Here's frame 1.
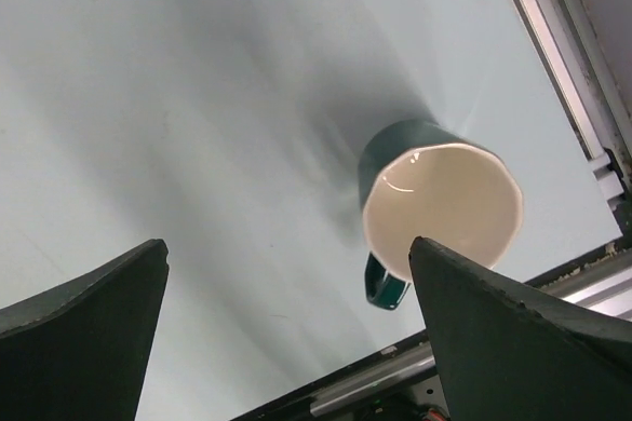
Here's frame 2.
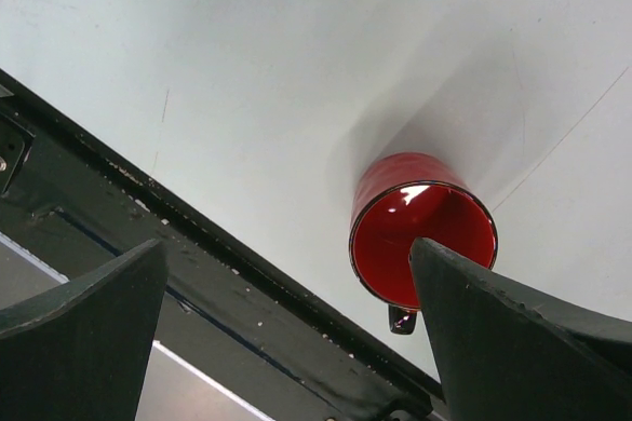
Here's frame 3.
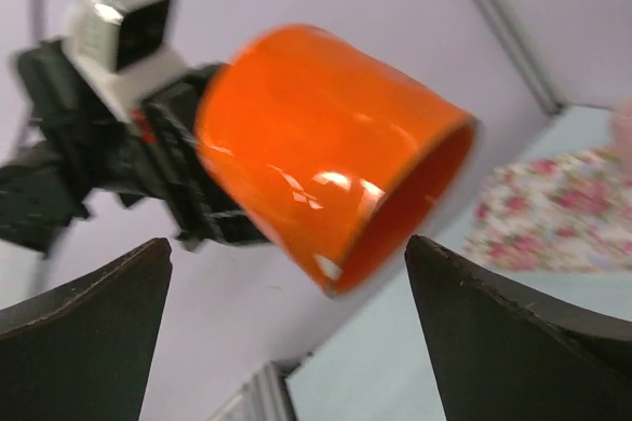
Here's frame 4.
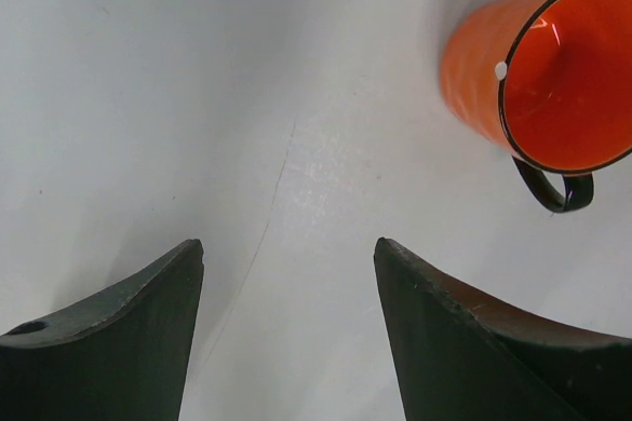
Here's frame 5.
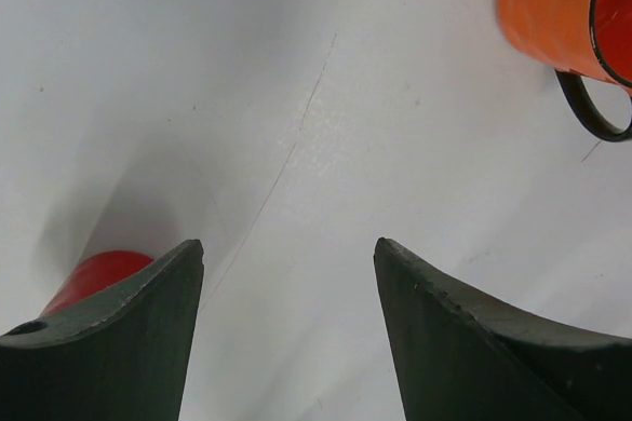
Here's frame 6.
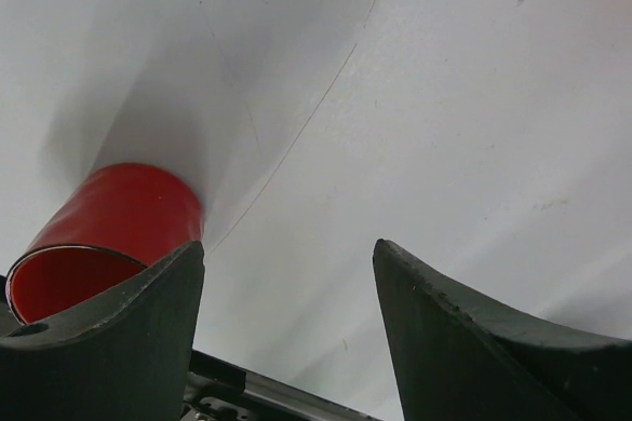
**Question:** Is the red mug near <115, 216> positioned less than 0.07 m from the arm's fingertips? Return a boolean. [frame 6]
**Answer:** False

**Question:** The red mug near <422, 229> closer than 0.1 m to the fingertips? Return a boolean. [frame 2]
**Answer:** False

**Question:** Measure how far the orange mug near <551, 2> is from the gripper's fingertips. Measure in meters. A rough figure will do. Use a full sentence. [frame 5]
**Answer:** Distance from the claw tips to the orange mug near <551, 2> is estimated at 0.18 m.

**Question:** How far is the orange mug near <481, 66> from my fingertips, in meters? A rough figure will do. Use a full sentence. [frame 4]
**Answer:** The Euclidean distance from the gripper fingertips to the orange mug near <481, 66> is 0.14 m.

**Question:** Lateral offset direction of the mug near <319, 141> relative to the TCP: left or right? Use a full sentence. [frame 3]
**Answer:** To grasp the mug near <319, 141>, the jaws have to slide right.

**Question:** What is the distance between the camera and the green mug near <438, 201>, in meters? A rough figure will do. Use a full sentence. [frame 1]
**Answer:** Seen from the camera, the green mug near <438, 201> lies at a depth of 0.29 m.

